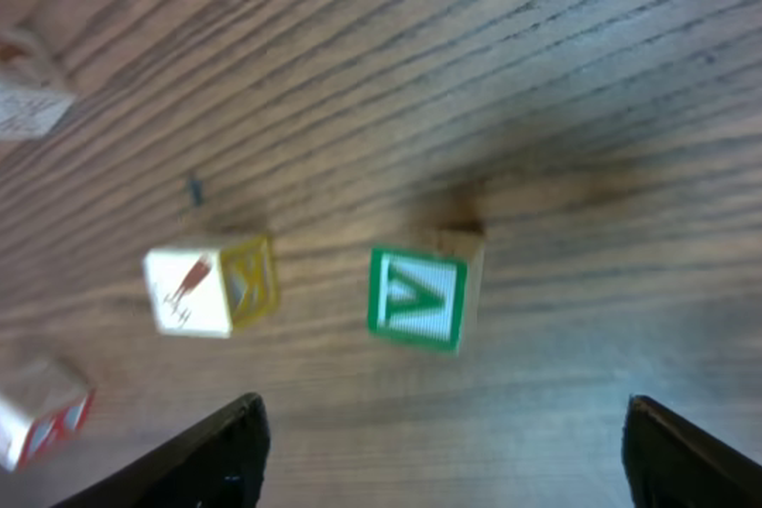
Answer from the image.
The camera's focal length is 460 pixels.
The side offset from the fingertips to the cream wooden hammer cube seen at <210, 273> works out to 78 mm left.
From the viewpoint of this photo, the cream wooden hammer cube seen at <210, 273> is 153 mm away.
